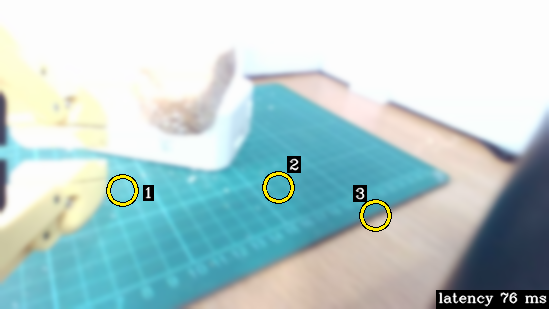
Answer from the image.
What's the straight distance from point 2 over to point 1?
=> 118 millimeters
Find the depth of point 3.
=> 252 millimeters
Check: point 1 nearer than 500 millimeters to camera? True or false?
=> true
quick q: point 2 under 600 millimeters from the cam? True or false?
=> true
